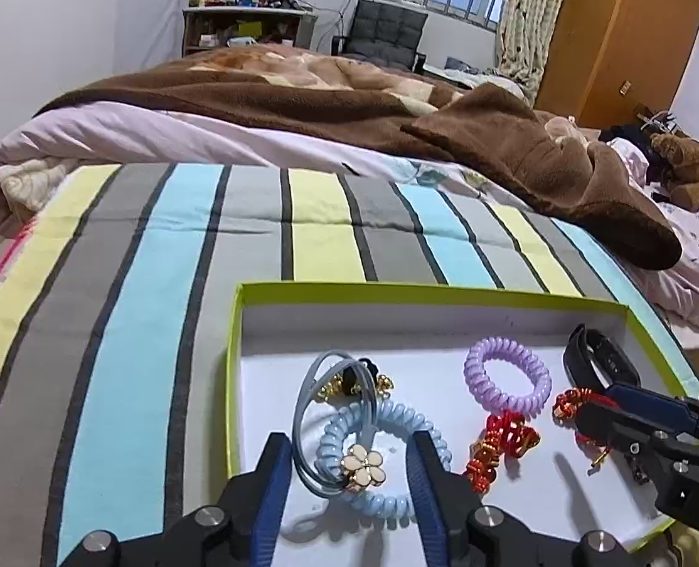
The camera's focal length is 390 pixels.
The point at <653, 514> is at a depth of 141 millimetres.
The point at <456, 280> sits 263 millimetres from the camera.
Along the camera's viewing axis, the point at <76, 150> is 421 millimetres out.
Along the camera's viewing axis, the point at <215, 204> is 273 millimetres out.
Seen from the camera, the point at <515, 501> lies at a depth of 141 millimetres.
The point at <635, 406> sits 163 millimetres from the camera.
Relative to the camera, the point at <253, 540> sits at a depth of 63 millimetres.
